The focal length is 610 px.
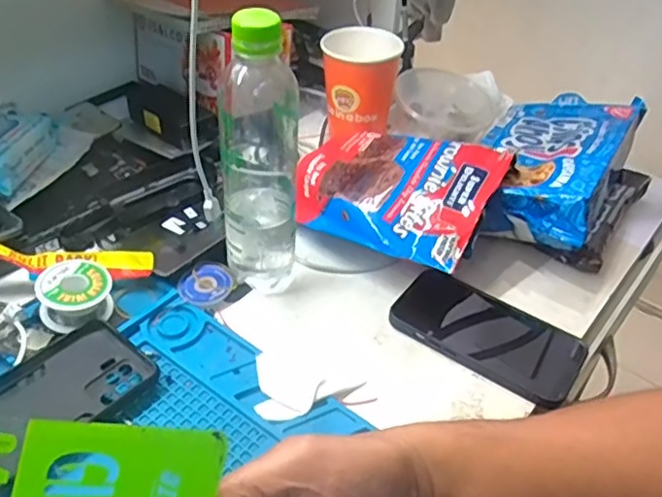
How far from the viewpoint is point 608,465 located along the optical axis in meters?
0.31

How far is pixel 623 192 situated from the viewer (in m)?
0.64

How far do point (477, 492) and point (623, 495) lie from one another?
7.2cm

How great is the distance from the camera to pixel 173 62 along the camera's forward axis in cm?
71.2

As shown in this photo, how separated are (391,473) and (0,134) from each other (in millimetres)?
487

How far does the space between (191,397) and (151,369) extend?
0.120ft

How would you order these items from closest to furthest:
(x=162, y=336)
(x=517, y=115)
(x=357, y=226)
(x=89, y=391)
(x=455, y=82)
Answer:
1. (x=89, y=391)
2. (x=162, y=336)
3. (x=357, y=226)
4. (x=517, y=115)
5. (x=455, y=82)

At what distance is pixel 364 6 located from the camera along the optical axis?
0.76m

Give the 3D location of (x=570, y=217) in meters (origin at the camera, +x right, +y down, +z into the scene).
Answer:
(0.202, -0.026, 0.518)

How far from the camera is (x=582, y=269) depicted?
1.873ft

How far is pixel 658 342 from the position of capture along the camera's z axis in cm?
151.8

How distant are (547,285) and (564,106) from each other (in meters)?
0.24

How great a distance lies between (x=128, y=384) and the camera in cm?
44.9

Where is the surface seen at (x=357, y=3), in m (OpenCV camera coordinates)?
(0.033, -0.306, 0.766)

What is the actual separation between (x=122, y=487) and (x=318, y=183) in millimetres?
378

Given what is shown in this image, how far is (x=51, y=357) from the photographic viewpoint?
45.3 cm

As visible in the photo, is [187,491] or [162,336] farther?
[162,336]

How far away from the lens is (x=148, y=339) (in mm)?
485

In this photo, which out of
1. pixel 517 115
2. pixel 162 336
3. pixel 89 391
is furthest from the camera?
pixel 517 115

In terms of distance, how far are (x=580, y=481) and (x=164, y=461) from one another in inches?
8.10

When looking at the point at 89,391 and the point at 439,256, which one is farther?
the point at 439,256

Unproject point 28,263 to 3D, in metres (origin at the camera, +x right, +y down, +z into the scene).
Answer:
(-0.254, 0.013, 0.516)

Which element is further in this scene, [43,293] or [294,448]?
[43,293]
